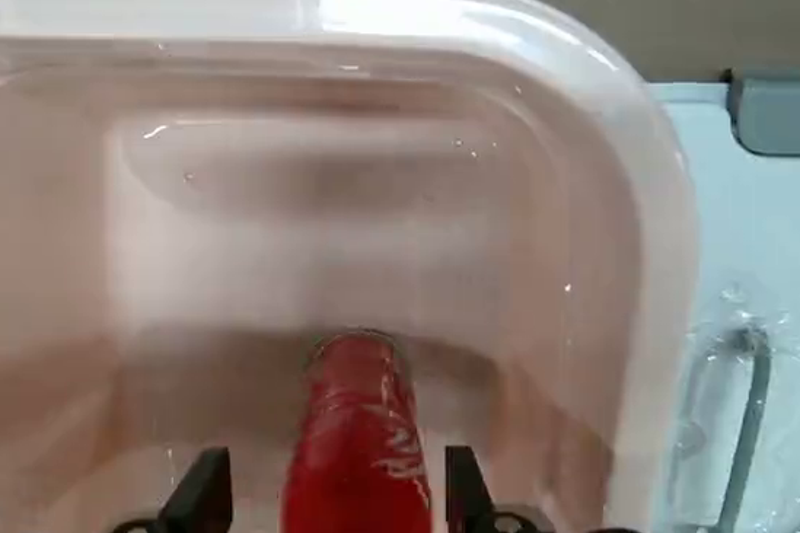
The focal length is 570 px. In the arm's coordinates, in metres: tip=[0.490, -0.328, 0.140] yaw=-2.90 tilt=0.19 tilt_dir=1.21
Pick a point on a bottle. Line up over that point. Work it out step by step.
Bottle: at (353, 482)
Spot straight below the gripper: (341, 464)
Error right in the picture ≈ 0.008 m
Error up in the picture ≈ 0.017 m (measured parallel to the ground, though from here the point appears below the landing spot)
Picture right, in the arm's axes = (cos(yaw), sin(yaw)) = (cos(-2.90), sin(-2.90)) = (-0.971, -0.239)
Picture up, in the arm's axes = (-sin(yaw), cos(yaw)) = (0.239, -0.971)
Move = error right · picture right + error up · picture up = 0.008 · (-0.971, -0.239) + 0.017 · (0.239, -0.971) = (-0.004, -0.018) m
Target = tip + move = (0.490, -0.328) + (-0.004, -0.018) = (0.486, -0.346) m
Distance to move = √((-0.004)² + (-0.018)²) = 0.018 m
Already lined up (within 0.02 m)? 0.018 < 0.02, so yes
